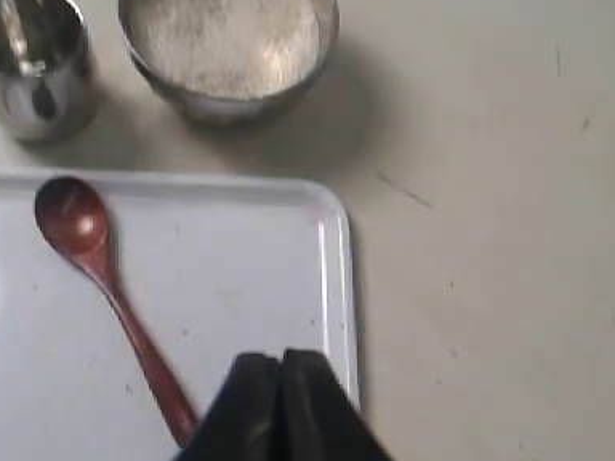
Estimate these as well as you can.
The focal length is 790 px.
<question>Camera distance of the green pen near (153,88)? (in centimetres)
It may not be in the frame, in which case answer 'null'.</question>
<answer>null</answer>
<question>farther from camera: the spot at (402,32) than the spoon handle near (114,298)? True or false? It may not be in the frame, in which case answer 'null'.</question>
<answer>True</answer>
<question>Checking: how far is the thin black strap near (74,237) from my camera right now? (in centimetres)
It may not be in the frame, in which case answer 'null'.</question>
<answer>null</answer>
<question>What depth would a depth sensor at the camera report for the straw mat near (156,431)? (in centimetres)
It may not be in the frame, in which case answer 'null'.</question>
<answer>null</answer>
